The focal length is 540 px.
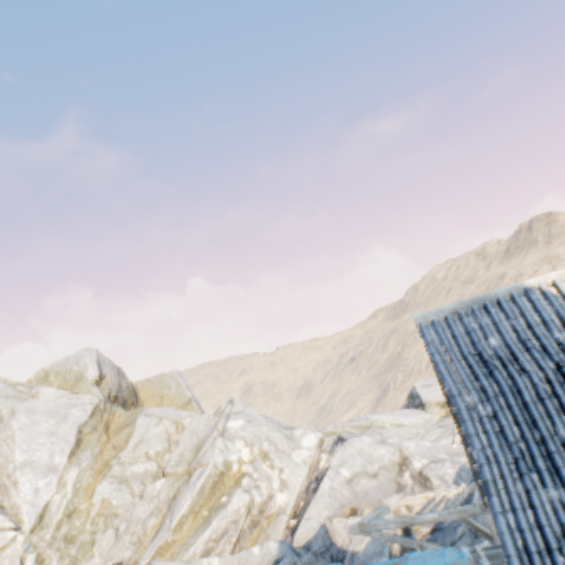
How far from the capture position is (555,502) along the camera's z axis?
18.8 ft

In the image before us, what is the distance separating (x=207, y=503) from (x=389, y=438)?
773 cm

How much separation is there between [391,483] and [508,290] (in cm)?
1507

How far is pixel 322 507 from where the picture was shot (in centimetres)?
2051

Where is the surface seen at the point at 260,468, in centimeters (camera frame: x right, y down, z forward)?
(-104, 725, 2176)

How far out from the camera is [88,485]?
24234mm

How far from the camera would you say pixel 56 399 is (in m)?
26.8

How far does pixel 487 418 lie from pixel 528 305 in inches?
75.6

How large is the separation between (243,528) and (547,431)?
16.4 m

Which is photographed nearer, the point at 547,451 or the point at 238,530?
the point at 547,451

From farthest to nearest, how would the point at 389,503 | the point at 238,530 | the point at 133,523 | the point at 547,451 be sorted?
the point at 133,523 → the point at 238,530 → the point at 389,503 → the point at 547,451

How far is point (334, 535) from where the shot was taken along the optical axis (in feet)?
64.2

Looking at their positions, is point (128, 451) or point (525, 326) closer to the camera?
point (525, 326)

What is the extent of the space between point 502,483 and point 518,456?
358 millimetres

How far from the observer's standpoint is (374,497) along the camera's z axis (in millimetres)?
20819

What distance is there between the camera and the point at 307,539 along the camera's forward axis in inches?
771

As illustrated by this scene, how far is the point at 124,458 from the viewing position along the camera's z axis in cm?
2542

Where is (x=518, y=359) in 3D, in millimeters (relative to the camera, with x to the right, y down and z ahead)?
(2878, 928, 7177)

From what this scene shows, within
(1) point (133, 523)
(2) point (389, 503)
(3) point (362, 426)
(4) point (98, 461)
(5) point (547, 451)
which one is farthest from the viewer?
(3) point (362, 426)

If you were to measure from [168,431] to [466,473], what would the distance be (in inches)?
546

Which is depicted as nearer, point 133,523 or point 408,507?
point 408,507

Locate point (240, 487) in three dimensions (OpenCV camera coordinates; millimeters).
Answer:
(-1780, 7760, 21131)

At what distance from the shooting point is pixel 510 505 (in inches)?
231
